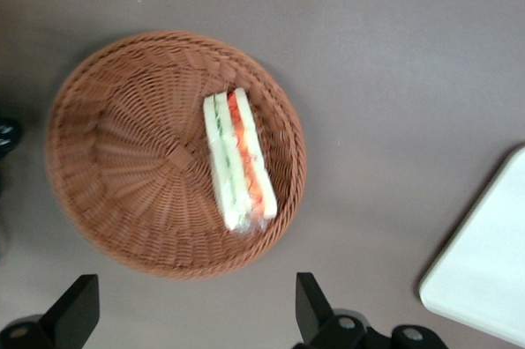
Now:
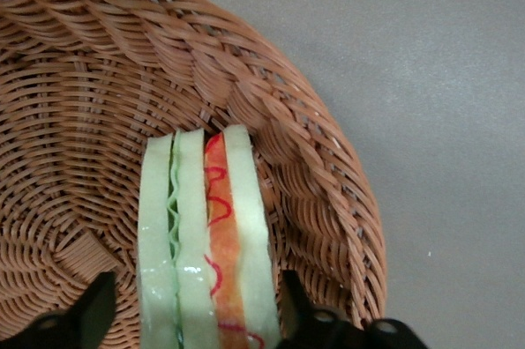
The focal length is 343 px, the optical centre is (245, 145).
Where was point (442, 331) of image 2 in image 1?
[349, 181]
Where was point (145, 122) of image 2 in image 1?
[200, 92]
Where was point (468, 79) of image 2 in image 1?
[337, 59]
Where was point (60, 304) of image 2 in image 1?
[168, 182]
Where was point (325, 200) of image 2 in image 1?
[276, 113]
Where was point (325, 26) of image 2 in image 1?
[272, 43]
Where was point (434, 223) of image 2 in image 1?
[335, 126]
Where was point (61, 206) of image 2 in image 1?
[167, 134]
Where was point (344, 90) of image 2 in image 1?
[284, 69]
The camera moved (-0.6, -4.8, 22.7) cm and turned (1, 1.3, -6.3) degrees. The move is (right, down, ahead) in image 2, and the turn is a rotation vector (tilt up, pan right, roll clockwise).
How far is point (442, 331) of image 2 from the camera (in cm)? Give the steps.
In image 1: (349, 181)
Lens distortion: small
Corrected for the turn = (349, 181) rotated by (-1, -1.3, 6.3) degrees = (336, 198)
Shift in y = 198 − 331 = -133 px
Pixels from centre = 198 − 145 = 53 px
Depth = (focal length × move down − pixels from centre × move ahead) ÷ shift = (343 × (-4.8) − 53 × 22.7) ÷ (-133) = (-1646.4 − 1203.1) ÷ (-133) = -2849.5 ÷ (-133) = 21.4 cm
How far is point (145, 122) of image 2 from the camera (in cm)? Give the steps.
In image 1: (200, 92)
Lens distortion: small
Corrected for the turn = (200, 92) rotated by (-1, -1.3, 6.3) degrees = (198, 93)
Shift in x = 198 − 145 = 53 px
Pixels from centre = 198 − 245 = -47 px
Depth = (focal length × move right − pixels from centre × move ahead) ÷ shift = (343 × (-0.6) − (-47) × 22.7) ÷ 53 = (-205.8 − (-1066.9)) ÷ 53 = 861.1 ÷ 53 = 16.2 cm
